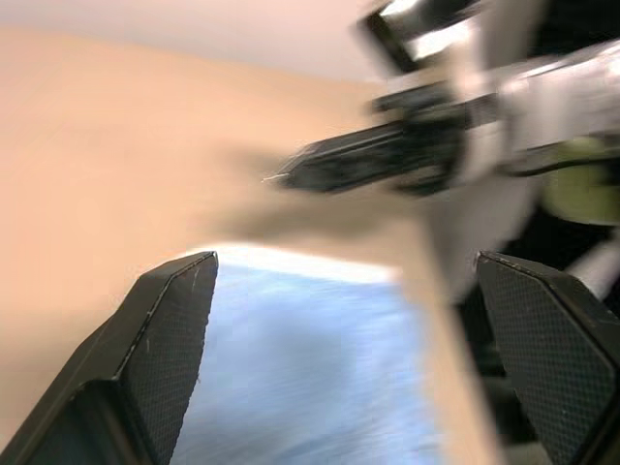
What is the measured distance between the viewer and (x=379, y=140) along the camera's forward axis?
0.722 feet

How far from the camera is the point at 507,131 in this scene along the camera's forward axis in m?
0.24

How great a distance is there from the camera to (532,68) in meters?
0.23

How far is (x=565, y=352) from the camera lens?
67 mm

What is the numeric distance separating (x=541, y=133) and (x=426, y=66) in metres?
0.09

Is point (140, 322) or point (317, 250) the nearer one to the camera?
point (140, 322)

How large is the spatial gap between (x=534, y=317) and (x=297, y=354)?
0.14 metres

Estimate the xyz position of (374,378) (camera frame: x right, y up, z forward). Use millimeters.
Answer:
(35, -78, 206)

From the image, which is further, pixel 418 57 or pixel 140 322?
pixel 418 57

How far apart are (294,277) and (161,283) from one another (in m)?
0.18

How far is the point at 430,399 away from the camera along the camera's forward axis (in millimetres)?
203

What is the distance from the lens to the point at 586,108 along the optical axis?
238 millimetres

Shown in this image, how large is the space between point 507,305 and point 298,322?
0.15 meters

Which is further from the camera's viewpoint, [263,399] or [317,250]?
[317,250]

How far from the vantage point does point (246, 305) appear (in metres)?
0.22

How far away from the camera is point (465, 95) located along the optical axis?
217 mm

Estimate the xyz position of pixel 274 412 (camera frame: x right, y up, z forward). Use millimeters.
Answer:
(-16, -83, 177)

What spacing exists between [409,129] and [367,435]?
16.4 cm

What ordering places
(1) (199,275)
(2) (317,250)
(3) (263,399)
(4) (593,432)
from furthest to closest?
(2) (317,250) > (3) (263,399) > (1) (199,275) > (4) (593,432)

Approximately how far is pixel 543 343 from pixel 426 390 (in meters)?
0.15

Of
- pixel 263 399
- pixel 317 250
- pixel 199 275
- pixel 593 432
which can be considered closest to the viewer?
pixel 593 432

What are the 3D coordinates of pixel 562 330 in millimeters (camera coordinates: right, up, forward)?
(45, -17, 68)

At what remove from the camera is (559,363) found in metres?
0.07
